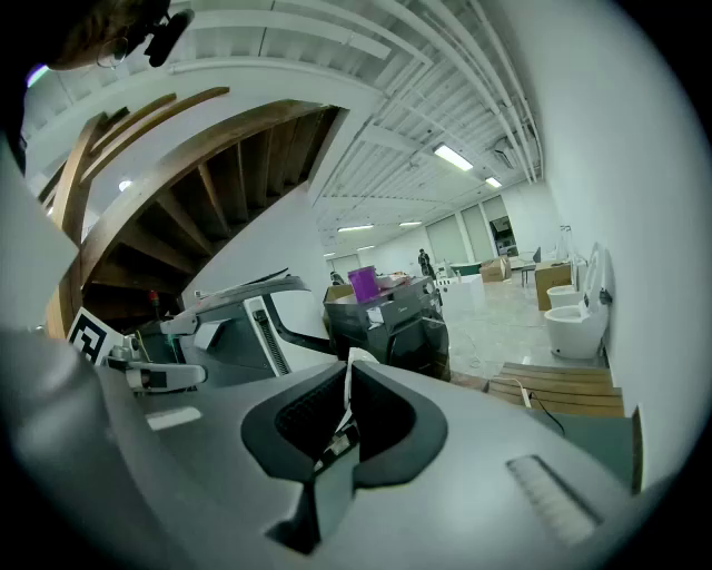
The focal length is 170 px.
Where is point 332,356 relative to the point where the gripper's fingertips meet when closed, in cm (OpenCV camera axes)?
(-10.8, 33.0, 70.1)

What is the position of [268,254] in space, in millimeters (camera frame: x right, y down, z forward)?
(-1008, -318, 1834)

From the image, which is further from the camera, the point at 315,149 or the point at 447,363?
the point at 315,149

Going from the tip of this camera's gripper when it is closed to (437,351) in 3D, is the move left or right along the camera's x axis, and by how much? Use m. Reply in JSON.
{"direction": "right", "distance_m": 0.544}

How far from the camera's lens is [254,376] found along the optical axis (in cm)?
54.8

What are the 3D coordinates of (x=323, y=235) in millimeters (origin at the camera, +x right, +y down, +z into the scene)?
(-850, -1245, 4409)

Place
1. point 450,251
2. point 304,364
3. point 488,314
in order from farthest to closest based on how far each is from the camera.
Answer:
point 450,251 > point 488,314 > point 304,364

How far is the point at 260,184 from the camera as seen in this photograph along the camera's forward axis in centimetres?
136.1

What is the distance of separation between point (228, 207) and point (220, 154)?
0.684 meters

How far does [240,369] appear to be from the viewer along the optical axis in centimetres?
52.5

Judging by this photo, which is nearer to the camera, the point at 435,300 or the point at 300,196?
the point at 435,300

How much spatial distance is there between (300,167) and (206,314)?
187.8 cm

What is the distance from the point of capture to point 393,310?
2.196ft

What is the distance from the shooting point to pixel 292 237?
2019 mm

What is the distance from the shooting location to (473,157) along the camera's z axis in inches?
88.89

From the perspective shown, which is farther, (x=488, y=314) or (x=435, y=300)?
(x=488, y=314)

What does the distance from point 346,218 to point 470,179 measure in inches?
127.65

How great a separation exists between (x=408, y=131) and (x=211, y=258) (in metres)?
2.818

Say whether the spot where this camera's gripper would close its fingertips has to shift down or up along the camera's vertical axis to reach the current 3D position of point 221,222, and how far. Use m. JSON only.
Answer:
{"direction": "up", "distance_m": 0.587}

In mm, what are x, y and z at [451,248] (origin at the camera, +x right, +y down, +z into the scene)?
(3239, -1099, 5143)

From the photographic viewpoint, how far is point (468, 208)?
458.4 centimetres

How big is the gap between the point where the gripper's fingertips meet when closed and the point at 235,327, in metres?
0.632

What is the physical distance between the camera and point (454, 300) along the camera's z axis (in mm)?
3180

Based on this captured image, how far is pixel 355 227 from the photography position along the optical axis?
4493 mm

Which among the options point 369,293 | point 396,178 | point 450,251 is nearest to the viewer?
point 369,293

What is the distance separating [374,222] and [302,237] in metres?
3.071

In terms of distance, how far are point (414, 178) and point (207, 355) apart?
3.863 meters
